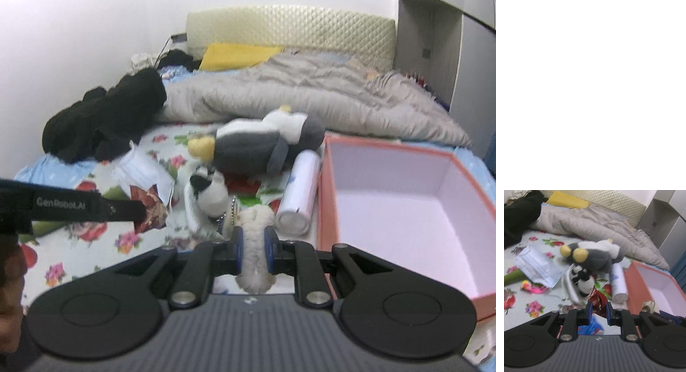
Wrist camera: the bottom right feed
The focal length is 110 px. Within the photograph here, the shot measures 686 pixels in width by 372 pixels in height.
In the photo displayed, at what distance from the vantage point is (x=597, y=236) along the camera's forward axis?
2.159 ft

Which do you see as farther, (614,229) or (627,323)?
(614,229)

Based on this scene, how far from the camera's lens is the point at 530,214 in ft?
1.45

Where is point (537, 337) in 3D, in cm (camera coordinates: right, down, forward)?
(-3.4, 3.4, 5.4)

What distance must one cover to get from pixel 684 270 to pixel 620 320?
8.358ft

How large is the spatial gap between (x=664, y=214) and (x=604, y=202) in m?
1.22

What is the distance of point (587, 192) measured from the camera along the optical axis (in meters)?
1.40

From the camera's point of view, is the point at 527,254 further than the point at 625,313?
Yes

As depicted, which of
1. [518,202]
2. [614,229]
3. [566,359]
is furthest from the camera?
[614,229]

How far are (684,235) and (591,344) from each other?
2441 millimetres

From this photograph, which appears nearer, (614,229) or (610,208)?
(614,229)

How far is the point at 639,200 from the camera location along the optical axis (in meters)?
1.54

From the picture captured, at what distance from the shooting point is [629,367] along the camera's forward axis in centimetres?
3.6

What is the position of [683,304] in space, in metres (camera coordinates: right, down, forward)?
(0.449, 0.124, 0.426)

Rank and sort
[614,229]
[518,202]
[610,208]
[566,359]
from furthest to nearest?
[610,208], [614,229], [518,202], [566,359]

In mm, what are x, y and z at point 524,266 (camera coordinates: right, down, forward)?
(-237, -47, 316)

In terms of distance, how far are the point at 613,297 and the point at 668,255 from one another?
2108 millimetres

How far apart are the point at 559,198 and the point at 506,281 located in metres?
1.60

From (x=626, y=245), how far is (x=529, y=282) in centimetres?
63.2

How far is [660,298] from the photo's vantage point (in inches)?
21.50

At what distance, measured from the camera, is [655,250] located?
1.02 metres

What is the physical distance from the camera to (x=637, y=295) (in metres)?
0.38

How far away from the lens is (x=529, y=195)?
1106mm
